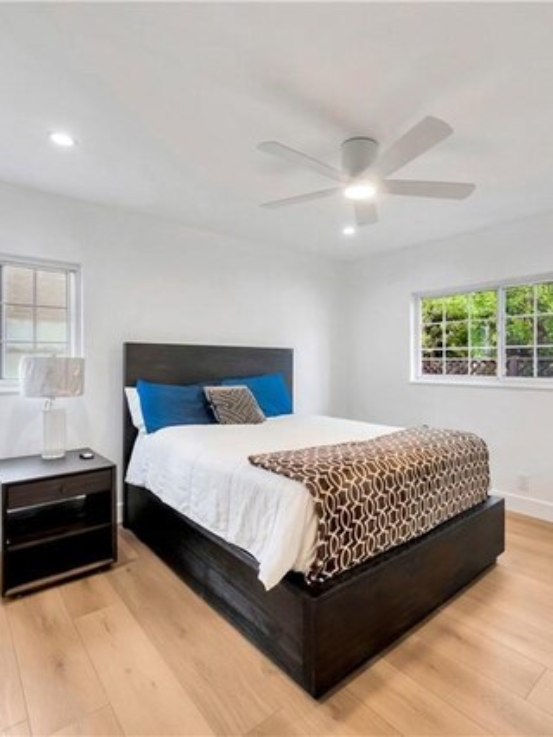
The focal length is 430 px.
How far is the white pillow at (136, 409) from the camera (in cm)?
314.8
